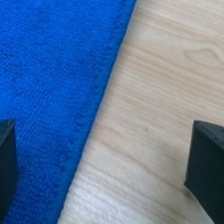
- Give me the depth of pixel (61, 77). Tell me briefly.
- I'd estimate 10.8cm.
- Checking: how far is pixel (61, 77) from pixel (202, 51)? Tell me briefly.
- Looks like 7.3cm.
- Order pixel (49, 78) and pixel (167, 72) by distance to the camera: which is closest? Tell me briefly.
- That's pixel (49, 78).
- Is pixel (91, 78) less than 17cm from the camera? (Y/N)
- Y
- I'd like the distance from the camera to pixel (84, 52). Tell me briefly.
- It's about 11.6cm away.
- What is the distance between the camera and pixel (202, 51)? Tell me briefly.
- Depth: 14.3cm.
